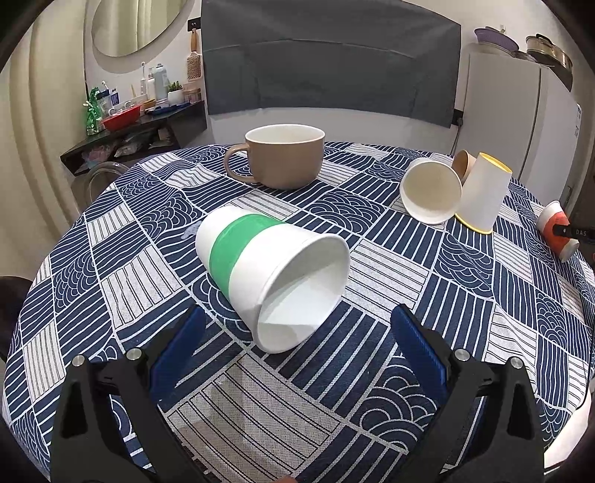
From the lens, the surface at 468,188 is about 0.230 metres away.
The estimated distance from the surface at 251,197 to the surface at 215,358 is 0.196 metres.
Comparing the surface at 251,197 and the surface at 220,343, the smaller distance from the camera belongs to the surface at 220,343.
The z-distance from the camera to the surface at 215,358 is 0.127 metres.
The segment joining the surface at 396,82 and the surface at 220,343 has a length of 1.101 metres.
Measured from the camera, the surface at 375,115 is 0.864 metres away.
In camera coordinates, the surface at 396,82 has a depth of 0.751 metres.
